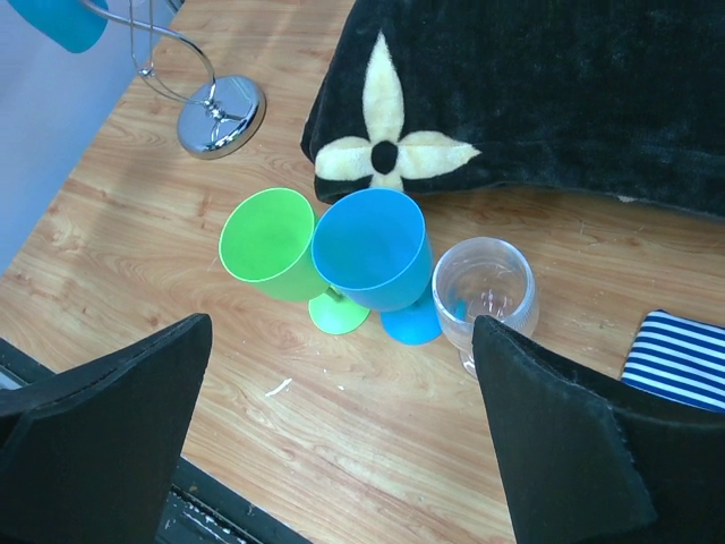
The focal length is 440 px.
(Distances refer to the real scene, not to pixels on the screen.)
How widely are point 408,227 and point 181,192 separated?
0.428 metres

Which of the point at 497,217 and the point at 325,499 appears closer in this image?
the point at 325,499

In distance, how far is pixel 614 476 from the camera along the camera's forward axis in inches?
2.68

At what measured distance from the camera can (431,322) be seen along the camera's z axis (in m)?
0.442

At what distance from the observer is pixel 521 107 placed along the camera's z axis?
319mm

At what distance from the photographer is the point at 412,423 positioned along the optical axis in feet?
1.364

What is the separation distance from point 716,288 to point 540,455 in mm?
393

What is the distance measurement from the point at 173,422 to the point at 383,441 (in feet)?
1.085

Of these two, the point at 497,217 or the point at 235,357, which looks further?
the point at 235,357

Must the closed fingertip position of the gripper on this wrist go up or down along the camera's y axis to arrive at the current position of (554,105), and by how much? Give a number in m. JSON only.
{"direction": "up", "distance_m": 0.134}

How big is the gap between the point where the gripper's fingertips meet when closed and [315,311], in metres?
0.348

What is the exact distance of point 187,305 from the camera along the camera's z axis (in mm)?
558

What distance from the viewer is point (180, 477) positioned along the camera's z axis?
1.562ft

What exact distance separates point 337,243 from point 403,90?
13.7cm

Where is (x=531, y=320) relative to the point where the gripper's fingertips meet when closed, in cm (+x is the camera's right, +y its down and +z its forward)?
(11.6, 1.3, 12.9)

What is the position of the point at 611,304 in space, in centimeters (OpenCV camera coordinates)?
(23.1, 3.2, 40.1)

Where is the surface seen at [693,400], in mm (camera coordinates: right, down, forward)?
(262, 103, 341)

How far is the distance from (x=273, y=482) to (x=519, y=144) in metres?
0.384

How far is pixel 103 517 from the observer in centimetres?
8.7

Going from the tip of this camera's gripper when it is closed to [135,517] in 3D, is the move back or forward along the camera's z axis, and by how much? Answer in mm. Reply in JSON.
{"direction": "back", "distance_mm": 50}

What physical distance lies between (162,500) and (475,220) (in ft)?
1.375

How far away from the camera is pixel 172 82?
2.497 ft

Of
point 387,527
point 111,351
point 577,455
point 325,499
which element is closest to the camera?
point 577,455

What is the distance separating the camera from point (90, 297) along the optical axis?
0.621 meters

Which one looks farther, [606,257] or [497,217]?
[497,217]

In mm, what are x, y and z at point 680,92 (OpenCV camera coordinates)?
(196, -108, 266)

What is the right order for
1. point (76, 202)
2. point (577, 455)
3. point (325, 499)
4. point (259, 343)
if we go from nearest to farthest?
1. point (577, 455)
2. point (325, 499)
3. point (259, 343)
4. point (76, 202)
